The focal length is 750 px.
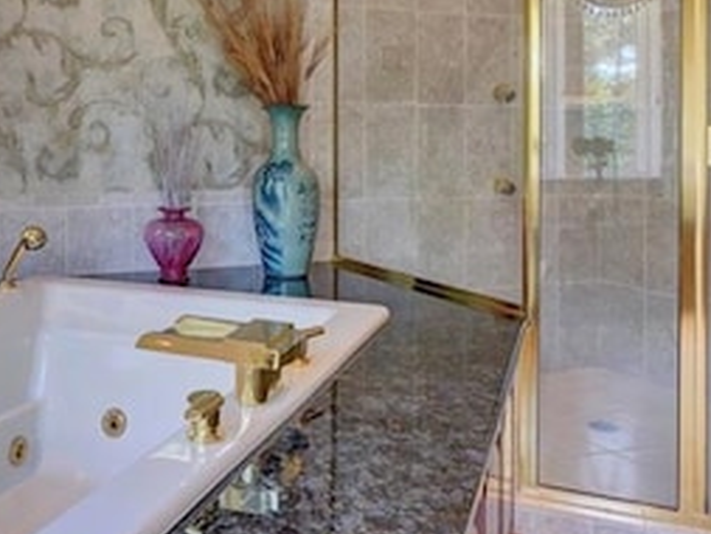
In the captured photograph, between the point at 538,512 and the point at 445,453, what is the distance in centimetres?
117

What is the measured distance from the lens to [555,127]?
2.41 meters

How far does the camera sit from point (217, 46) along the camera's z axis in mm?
2357

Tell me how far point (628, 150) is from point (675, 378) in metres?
0.69

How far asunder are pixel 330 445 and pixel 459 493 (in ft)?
0.61

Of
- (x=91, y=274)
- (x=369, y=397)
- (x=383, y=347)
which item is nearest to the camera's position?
(x=369, y=397)

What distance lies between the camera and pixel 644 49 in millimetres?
2543

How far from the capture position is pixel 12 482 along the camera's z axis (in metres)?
1.70

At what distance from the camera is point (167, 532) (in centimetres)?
82

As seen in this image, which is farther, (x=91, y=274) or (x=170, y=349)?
(x=91, y=274)

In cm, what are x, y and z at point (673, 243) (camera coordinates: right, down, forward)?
(85, -9, 241)

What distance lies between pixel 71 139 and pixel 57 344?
68 cm

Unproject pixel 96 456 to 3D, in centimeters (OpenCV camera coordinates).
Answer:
(-61, 44, 176)

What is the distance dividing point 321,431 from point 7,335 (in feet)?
3.16

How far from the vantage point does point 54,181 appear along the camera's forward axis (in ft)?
7.07

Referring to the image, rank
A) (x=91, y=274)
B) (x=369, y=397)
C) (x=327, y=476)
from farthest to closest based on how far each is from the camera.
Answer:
(x=91, y=274) → (x=369, y=397) → (x=327, y=476)

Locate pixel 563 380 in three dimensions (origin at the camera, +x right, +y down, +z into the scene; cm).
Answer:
(58, 31, 255)

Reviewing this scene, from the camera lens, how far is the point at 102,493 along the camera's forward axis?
84 centimetres

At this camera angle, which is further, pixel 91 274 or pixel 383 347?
pixel 91 274

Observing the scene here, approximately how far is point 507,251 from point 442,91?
638 millimetres

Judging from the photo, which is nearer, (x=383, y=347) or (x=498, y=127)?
(x=383, y=347)

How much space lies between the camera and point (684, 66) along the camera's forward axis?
88.7 inches

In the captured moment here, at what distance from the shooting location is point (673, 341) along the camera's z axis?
2.47m
